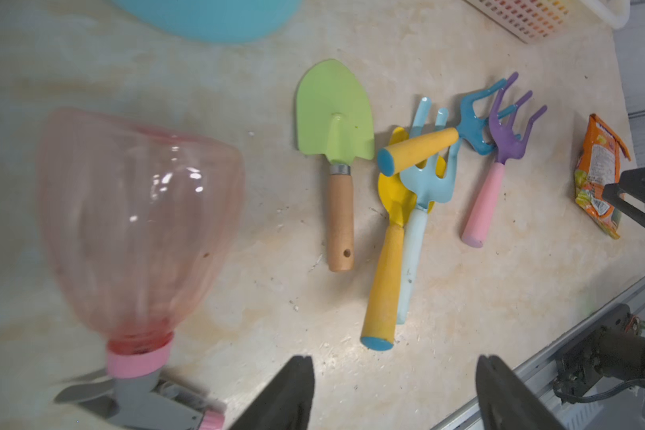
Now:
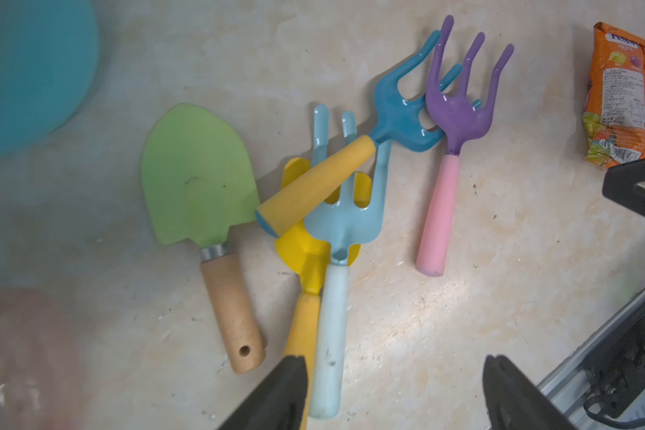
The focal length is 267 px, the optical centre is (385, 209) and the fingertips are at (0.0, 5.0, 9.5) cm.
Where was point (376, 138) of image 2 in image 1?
[458, 133]
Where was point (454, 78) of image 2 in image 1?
[509, 113]
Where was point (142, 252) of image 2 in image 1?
[279, 155]
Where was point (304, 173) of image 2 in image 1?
[408, 139]
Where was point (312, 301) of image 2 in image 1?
[401, 230]
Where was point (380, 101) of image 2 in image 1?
[462, 110]
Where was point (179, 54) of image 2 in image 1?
[340, 26]
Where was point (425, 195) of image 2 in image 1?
[474, 187]
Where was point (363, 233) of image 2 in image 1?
[438, 196]
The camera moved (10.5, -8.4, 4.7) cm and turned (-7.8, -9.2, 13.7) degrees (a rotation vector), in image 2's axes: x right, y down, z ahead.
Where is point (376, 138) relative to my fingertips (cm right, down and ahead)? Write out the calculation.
Match in image 1: (458, 133)
Lens distortion: small
Corrected for the turn = (458, 133) rotated by (7.8, 9.2, -13.7) degrees = (484, 64)
Parallax in x = 484 - 376 = 108 px
Pixels from centre = 484 - 385 = 99 px
Depth = (focal length * move right - pixels from centre * move ahead) / parallax = (267 * 10.5 - 99 * 4.7) / 108 = (2803.5 - 465.3) / 108 = 2338.2 / 108 = 21.6 cm
Right of the camera: about -0.8 cm
Down from the camera: about -5.4 cm
Offset = (right, down, depth) - fingertips = (-0.8, -5.4, 21.6) - (0.0, 5.0, 9.5) = (-0.8, -10.4, 12.1) cm
Would the fingertips close on that exact spot? no
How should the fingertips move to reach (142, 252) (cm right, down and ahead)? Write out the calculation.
Match in image 1: (279, 155)
Lens distortion: small
Corrected for the turn = (279, 155) rotated by (7.8, 9.2, -13.7) degrees = (310, 142)
Parallax in x = 310 - 142 = 168 px
Pixels from centre = 310 - 385 = -75 px
Depth = (focal length * move right - pixels from centre * move ahead) / parallax = (267 * 10.5 - (-75) * 4.7) / 168 = (2803.5 - (-352.5)) / 168 = 3156 / 168 = 18.8 cm
Right of the camera: about -17.2 cm
Down from the camera: about 2.9 cm
Offset = (right, down, depth) - fingertips = (-17.2, 2.9, 18.8) - (0.0, 5.0, 9.5) = (-17.2, -2.1, 9.3) cm
Would the fingertips close on that exact spot? no
